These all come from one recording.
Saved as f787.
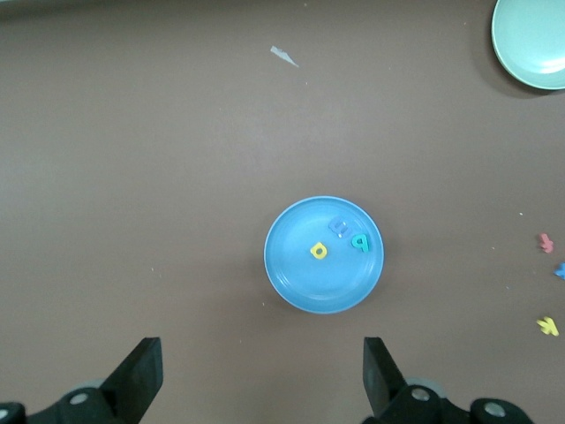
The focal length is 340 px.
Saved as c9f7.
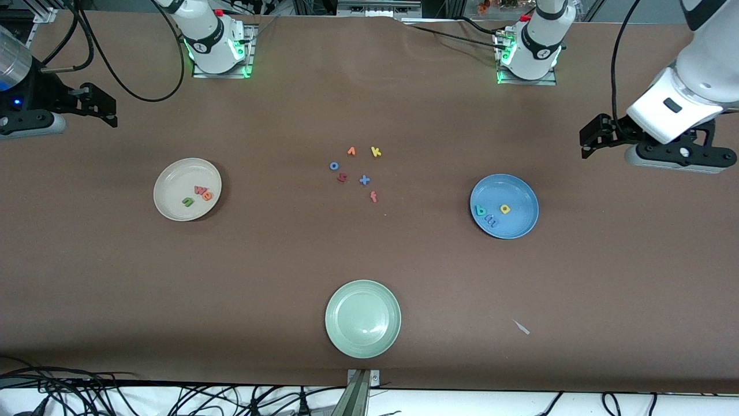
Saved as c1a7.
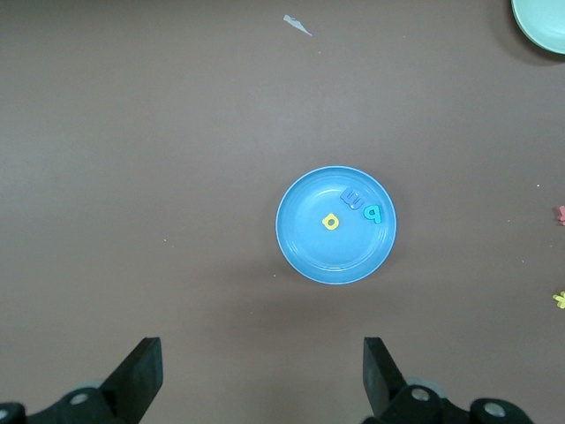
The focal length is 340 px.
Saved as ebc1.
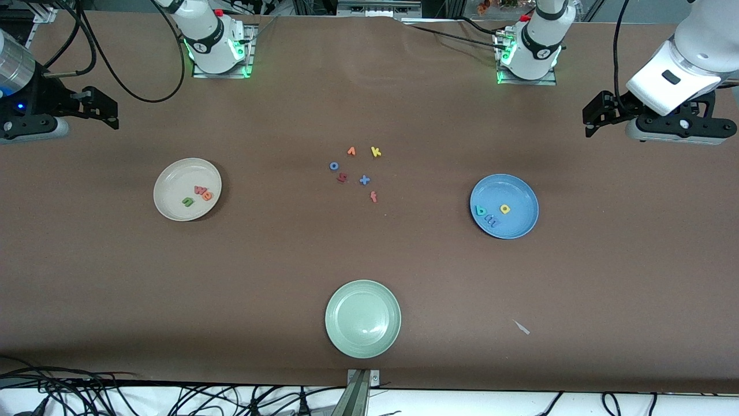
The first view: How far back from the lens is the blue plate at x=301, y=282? Roughly 58.7 centimeters.
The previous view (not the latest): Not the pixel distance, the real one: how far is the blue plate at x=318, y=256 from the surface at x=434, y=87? Roughly 33.6 centimeters.
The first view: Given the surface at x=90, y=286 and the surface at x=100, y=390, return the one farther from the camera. The surface at x=90, y=286.
